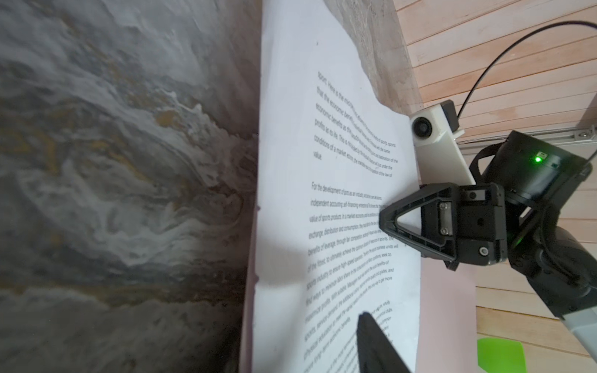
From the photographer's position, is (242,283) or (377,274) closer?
(242,283)

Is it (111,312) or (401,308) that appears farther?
(401,308)

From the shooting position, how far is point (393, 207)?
0.204m

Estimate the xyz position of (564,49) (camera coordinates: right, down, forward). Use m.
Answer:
(0.489, -0.235, 0.442)

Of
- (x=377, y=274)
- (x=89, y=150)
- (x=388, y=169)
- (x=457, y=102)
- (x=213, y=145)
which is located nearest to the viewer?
(x=89, y=150)

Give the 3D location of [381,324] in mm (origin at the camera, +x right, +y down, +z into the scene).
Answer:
(66, 103, 196)

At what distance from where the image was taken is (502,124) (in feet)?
2.228

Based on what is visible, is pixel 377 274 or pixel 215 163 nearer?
pixel 215 163

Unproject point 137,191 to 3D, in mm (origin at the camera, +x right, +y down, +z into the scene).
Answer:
(-44, 1, 70)

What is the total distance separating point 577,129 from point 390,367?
942mm

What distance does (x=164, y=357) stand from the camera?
0.074 meters

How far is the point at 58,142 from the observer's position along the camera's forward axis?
5.7cm

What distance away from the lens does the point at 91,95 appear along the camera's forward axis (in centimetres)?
6.2

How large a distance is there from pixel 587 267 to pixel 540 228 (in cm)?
4.9

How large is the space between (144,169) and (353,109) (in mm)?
129

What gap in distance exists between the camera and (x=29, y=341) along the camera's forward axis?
52 mm

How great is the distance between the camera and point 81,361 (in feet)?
0.193

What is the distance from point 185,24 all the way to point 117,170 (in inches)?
1.97

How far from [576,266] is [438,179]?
0.143 metres

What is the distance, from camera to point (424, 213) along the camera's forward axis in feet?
0.764

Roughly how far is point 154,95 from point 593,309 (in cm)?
38.0

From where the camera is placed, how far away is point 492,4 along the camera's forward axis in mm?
378

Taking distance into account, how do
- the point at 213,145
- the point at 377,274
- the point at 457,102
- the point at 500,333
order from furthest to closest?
the point at 500,333, the point at 457,102, the point at 377,274, the point at 213,145
